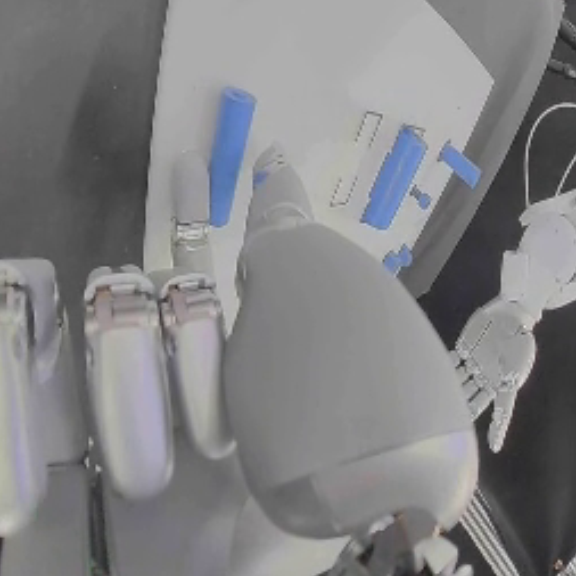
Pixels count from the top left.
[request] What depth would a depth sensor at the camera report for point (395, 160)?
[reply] approx. 7.7 inches
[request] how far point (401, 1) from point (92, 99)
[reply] approx. 6.9 inches
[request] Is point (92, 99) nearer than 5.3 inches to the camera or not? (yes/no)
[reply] yes
